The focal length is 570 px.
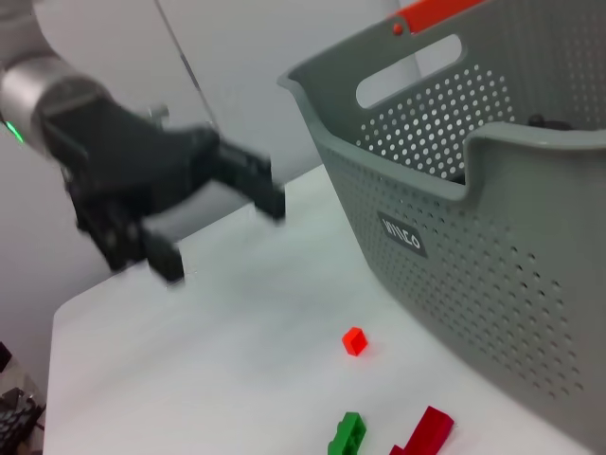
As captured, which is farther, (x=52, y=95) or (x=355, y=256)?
(x=355, y=256)

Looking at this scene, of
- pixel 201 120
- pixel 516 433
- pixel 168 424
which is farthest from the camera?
pixel 201 120

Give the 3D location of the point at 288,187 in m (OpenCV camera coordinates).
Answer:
(-0.027, -0.056, 0.758)

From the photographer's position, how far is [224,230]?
2.354 feet

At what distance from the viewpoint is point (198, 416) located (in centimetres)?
43.3

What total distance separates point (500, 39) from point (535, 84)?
5.3cm

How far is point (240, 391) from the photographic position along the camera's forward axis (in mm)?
437

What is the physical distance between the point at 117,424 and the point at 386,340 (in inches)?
8.97

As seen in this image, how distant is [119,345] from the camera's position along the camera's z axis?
574 millimetres

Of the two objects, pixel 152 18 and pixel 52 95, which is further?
pixel 152 18

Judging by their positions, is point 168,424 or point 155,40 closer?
point 168,424

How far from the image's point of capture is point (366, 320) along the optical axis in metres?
0.45

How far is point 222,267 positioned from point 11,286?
1.019 feet

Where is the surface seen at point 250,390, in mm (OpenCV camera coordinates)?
(-44, 122, 436)

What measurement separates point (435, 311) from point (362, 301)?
0.12 metres

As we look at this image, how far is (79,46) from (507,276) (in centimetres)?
59.5

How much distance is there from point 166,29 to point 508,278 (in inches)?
22.73

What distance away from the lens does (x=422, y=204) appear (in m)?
0.29

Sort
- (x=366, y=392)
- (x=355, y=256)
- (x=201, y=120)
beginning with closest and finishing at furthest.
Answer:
(x=366, y=392)
(x=355, y=256)
(x=201, y=120)

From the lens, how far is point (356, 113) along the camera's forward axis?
1.597 ft

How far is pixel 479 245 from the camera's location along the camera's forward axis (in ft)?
0.84

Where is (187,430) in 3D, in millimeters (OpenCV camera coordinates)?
(-89, 148, 424)

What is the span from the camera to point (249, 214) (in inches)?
28.78
